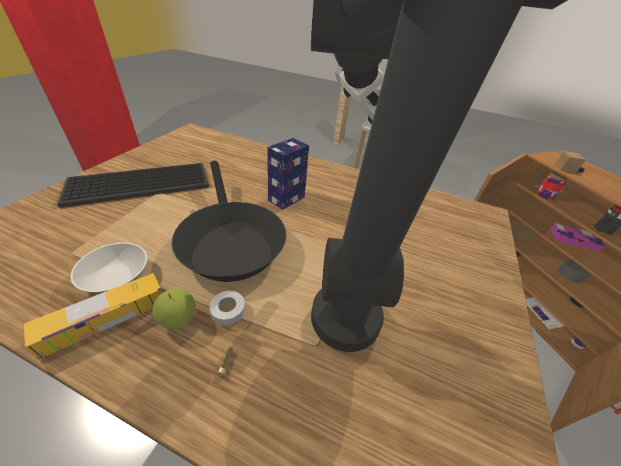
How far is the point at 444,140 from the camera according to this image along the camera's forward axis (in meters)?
0.240

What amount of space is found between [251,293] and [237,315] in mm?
64

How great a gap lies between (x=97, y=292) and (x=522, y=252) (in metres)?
1.658

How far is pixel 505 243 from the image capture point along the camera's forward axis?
756mm

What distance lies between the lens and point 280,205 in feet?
2.553

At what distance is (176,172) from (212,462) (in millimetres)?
725

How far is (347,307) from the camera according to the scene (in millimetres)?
454

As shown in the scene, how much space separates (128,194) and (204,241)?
28.5 centimetres

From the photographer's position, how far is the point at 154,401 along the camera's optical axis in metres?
0.414

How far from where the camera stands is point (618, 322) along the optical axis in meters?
1.119

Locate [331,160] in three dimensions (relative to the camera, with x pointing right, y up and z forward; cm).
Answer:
(18.2, 64.1, 252.9)

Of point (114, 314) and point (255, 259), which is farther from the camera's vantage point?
point (255, 259)

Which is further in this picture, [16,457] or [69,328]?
[16,457]

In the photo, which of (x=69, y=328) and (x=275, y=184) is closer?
(x=69, y=328)

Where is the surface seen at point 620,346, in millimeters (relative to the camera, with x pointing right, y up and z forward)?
(1146, -420, 1058)

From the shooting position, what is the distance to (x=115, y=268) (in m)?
0.579

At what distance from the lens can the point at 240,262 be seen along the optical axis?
618 millimetres

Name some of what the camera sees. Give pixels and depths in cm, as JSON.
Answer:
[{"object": "box", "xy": [90, 316], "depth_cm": 45.9}, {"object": "bowl", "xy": [109, 267], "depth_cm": 57.9}, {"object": "pan", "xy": [228, 238], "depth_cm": 67.3}]
